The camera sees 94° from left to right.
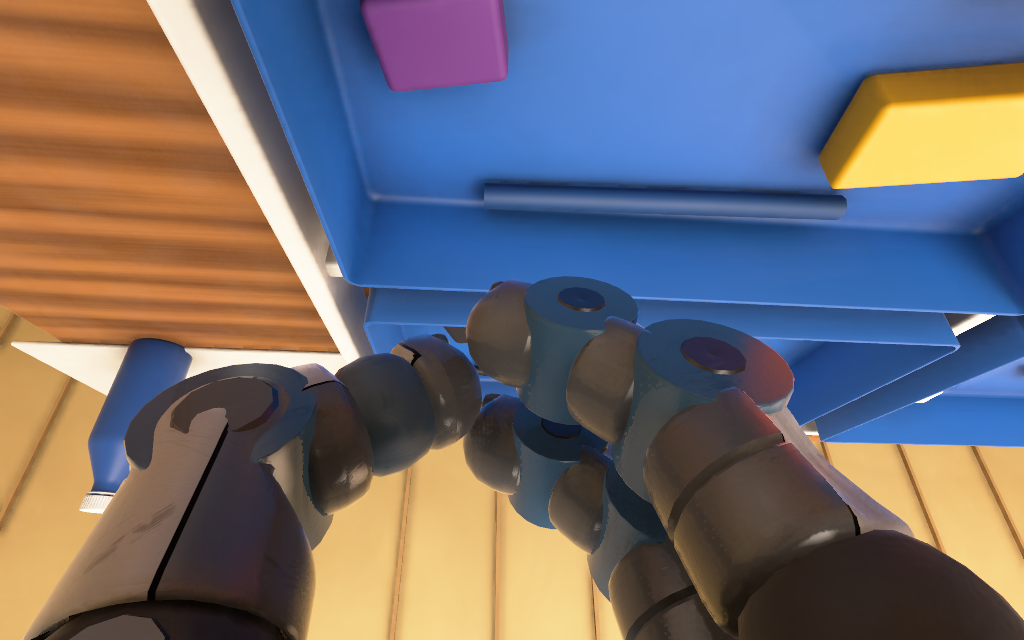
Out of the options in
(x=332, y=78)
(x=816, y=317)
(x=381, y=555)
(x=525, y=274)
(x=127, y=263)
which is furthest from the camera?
(x=381, y=555)

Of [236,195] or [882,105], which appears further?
[236,195]

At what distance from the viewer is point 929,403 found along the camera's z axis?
0.620 m

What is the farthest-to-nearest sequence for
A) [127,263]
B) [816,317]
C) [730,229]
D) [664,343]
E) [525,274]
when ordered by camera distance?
[127,263] > [816,317] > [730,229] > [525,274] > [664,343]

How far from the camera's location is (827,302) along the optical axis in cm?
30.2

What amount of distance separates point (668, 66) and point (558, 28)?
59mm

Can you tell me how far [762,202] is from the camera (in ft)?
0.983

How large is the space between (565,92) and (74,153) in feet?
1.103

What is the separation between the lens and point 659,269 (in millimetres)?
305

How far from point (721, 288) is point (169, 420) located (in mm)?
297

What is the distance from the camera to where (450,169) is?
0.294 meters

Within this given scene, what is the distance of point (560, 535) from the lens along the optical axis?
3.560 feet

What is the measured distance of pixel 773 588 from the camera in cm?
4.8

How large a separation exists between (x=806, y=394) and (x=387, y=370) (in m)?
0.552

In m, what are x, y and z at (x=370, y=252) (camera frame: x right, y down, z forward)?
(-0.087, -0.042, 0.293)

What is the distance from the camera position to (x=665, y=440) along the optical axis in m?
0.065

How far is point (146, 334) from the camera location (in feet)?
1.833

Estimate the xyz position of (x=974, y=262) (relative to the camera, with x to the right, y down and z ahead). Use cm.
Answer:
(32.1, -4.0, 32.9)

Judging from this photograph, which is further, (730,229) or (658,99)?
(730,229)

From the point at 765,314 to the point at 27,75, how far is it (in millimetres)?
493

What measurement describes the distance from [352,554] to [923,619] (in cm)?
117.0

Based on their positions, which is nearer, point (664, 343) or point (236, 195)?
point (664, 343)

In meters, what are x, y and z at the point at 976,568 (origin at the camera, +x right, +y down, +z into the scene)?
(1.096, 0.586, 1.121)
